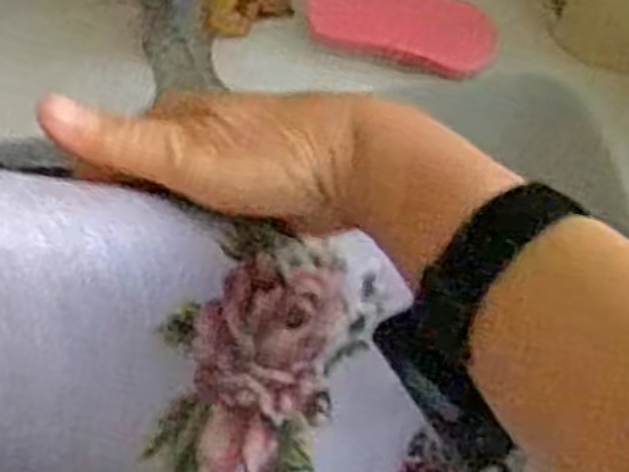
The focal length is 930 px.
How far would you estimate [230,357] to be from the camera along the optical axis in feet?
1.23

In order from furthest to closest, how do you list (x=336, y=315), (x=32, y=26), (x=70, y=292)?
1. (x=32, y=26)
2. (x=336, y=315)
3. (x=70, y=292)

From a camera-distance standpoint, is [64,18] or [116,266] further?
[64,18]

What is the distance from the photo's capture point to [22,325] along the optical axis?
0.29 meters

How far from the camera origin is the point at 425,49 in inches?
25.98

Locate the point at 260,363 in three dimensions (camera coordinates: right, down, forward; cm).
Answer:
(-2.3, 5.4, 39.6)

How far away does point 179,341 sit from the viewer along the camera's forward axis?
345 mm

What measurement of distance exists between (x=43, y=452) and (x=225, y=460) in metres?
0.10

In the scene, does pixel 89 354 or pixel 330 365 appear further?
pixel 330 365

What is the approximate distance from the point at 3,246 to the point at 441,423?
17.5 cm

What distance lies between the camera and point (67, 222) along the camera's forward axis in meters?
0.30

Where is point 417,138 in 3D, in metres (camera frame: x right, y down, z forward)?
(0.036, -0.034, 0.323)

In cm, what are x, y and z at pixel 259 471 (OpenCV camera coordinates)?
(-2.5, 10.6, 42.3)

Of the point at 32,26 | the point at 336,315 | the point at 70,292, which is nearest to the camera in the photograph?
the point at 70,292

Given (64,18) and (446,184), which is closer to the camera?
(446,184)

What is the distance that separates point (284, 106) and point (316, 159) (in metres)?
0.02

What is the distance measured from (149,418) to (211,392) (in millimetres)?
33

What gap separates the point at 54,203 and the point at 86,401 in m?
0.07

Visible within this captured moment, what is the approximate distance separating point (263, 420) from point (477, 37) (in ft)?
1.13

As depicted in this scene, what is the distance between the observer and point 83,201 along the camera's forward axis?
1.011 feet

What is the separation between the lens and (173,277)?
0.33 meters

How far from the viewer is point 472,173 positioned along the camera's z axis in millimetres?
310

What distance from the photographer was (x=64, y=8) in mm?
665
